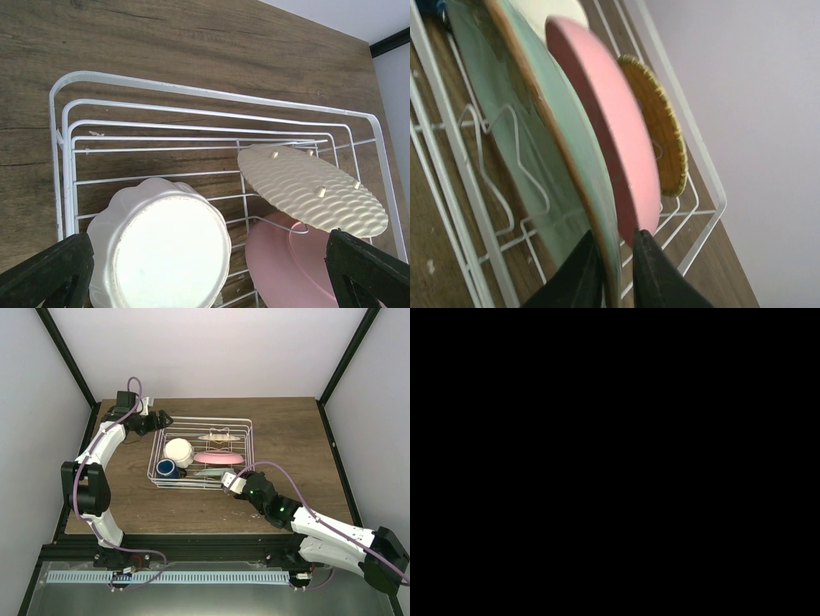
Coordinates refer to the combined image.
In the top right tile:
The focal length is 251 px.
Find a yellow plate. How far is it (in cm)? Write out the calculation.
Position in the image: (660, 128)
Endpoints: (636, 58), (682, 193)
Size in pixels = √((682 − 636)² + (193 − 58)²) = 143 px
Physical size ≈ 13.9 cm
Distance = focal length × physical size / size in pixels = 251 × 13.9 / 143 = 24.4 cm
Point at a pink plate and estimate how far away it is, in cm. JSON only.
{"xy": [602, 109], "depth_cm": 12.3}
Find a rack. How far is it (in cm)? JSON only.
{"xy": [710, 186], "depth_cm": 61.1}
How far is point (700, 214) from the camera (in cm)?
53.1
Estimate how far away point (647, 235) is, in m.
0.084
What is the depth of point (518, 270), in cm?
22.3
